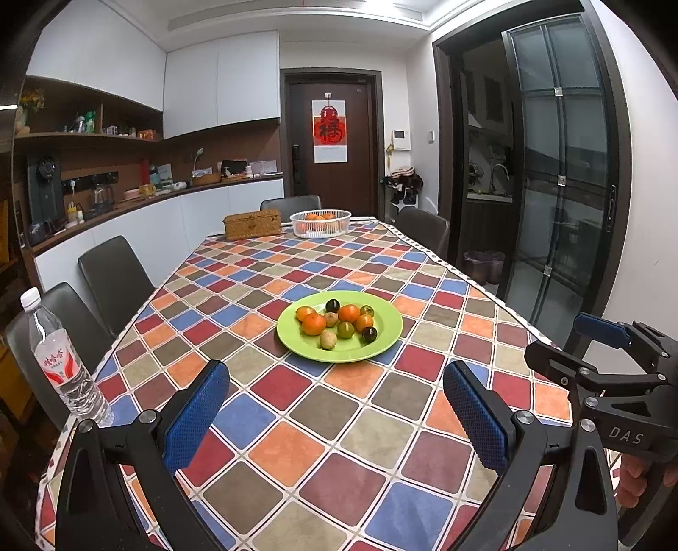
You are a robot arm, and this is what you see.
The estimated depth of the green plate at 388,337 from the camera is 16.1 inches.
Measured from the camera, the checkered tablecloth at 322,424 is 11.1 inches away.
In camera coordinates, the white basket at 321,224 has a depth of 39.3 inches.
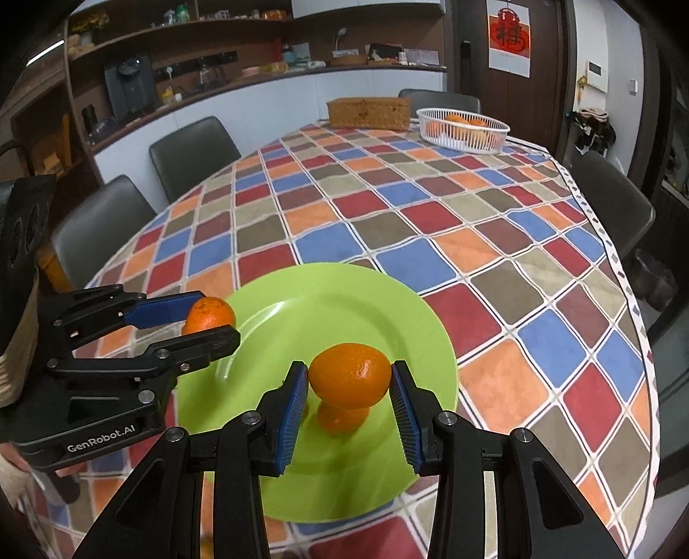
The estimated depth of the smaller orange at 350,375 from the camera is 4.1 inches.
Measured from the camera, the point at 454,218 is 13.0 inches away.
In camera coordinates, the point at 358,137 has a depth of 24.8 inches.
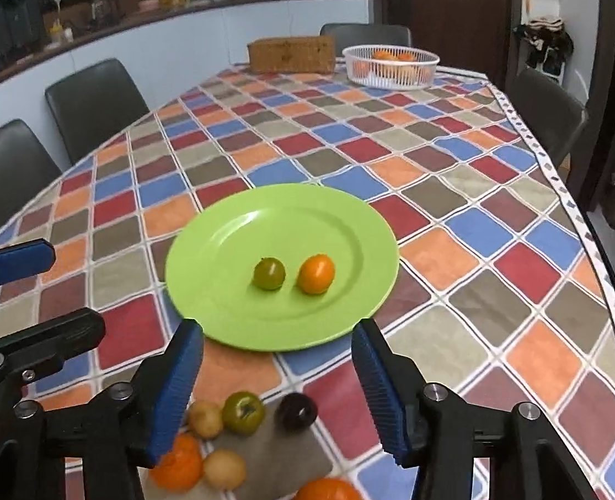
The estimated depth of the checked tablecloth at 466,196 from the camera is 15.8 inches.
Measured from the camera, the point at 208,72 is 65.3 inches away.
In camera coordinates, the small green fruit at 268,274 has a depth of 11.3 inches.
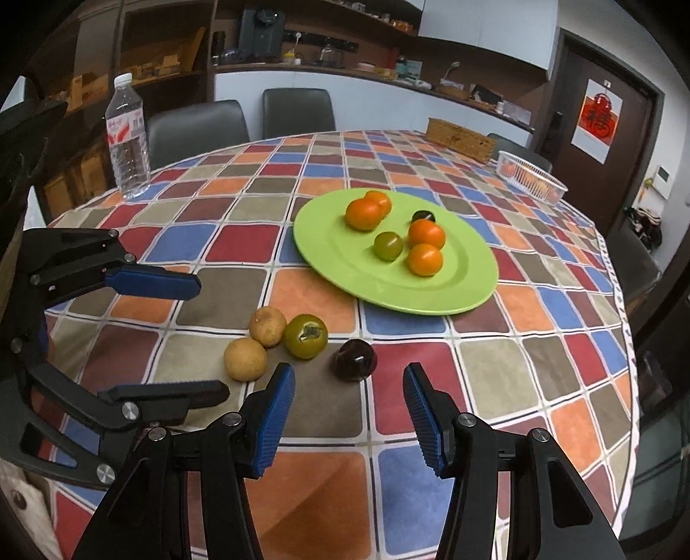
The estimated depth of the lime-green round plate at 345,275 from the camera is 8.3 inches.
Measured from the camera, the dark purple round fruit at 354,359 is 6.1 inches away.
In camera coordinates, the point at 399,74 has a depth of 64.8 inches.
